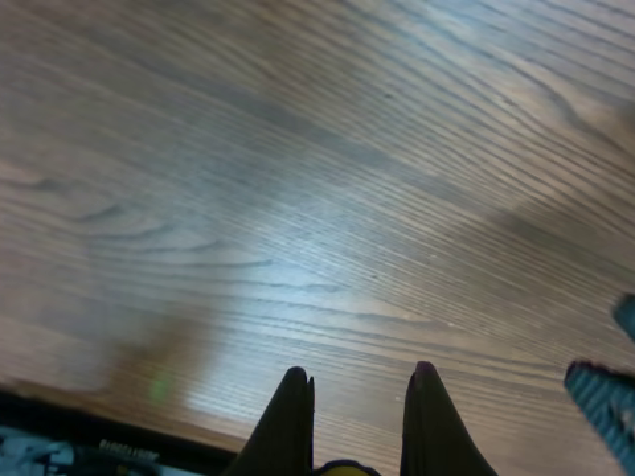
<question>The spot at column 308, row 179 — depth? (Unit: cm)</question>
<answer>24.1cm</answer>
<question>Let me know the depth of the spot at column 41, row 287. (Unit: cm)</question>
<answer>29.2cm</answer>
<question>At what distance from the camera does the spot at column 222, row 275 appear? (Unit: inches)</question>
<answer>11.0in</answer>
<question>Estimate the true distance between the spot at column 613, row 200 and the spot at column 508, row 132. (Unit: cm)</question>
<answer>7.9cm</answer>
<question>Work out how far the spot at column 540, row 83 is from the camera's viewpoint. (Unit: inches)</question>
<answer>8.2in</answer>
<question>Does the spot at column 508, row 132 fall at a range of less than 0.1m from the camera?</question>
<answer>nope</answer>
